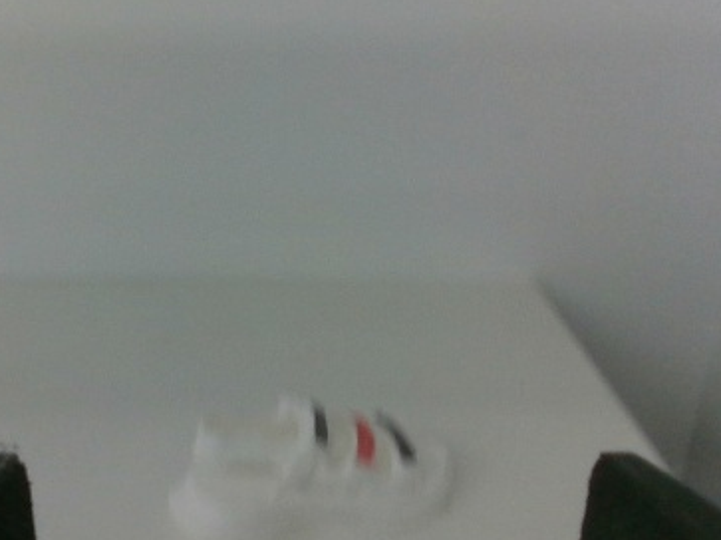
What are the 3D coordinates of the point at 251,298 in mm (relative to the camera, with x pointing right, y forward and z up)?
(-77, 628, -20)

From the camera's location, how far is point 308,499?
0.41m

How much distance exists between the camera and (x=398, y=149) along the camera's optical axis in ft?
2.08

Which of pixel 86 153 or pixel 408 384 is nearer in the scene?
pixel 408 384

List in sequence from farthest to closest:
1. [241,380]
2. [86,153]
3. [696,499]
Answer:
[86,153] > [241,380] > [696,499]

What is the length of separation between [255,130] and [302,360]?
6.66 inches

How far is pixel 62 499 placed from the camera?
405 millimetres

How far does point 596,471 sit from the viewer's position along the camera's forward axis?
0.12 meters

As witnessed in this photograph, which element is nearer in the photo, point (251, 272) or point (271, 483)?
point (271, 483)

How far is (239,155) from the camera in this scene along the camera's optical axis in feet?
2.03

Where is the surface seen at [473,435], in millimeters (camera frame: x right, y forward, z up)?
(59, 487, -88)

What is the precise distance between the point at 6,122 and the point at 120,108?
0.08 meters

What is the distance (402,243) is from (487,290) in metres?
0.07

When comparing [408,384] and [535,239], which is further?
[535,239]

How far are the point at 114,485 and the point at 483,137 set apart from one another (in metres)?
0.36

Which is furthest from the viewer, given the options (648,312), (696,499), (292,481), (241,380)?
(648,312)

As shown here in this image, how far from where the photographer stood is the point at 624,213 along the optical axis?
2.225ft

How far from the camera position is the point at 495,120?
63.7cm

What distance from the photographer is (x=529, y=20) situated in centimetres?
61.5

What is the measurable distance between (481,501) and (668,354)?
34.9cm

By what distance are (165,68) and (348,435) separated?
29.3 cm

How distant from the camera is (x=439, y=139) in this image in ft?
2.09

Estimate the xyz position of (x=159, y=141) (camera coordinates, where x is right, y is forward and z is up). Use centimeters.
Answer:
(-13.7, 60.7, 8.8)
